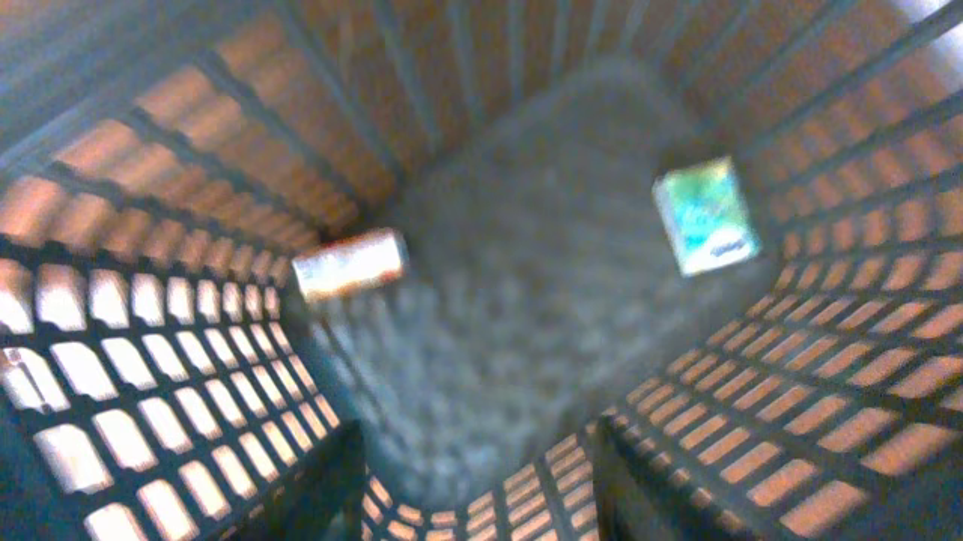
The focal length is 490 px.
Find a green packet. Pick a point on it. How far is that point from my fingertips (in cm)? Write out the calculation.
Where the fingertips would meet: pixel (477, 444), depth ≈ 9.5 cm
Green packet: pixel (700, 203), depth ≈ 38.4 cm
Forward = object depth - fingertip depth = 38.4 - 9.5 = 28.9 cm
Right of the fingertips ≈ 17.2 cm
Down from the fingertips ≈ -8.7 cm
Distance = √(forward² + right² + down²) = √(28.9² + 17.2² + (-8.7)²) = 34.7 cm
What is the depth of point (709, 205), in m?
0.38
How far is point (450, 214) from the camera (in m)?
0.39
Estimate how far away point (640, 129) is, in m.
0.39
